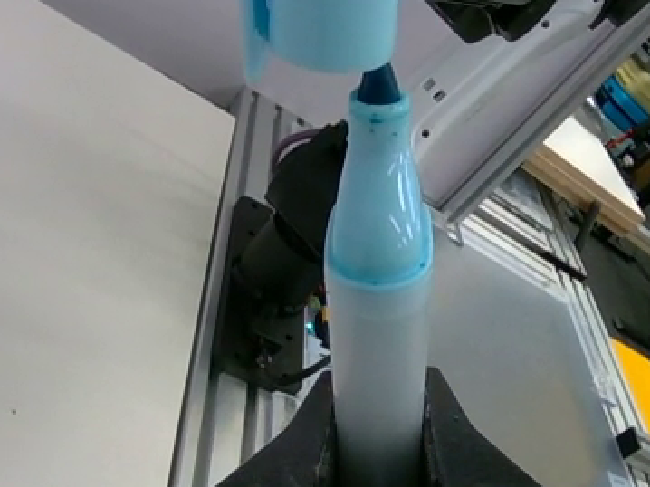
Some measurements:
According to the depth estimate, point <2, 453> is 0.371 m from the camera.
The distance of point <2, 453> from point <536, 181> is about 1.031 m.
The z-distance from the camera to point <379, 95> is 0.088 m.
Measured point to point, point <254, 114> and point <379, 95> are 0.709 m apart.
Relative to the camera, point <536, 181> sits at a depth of 1.225 m.
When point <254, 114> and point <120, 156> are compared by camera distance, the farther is point <254, 114>.
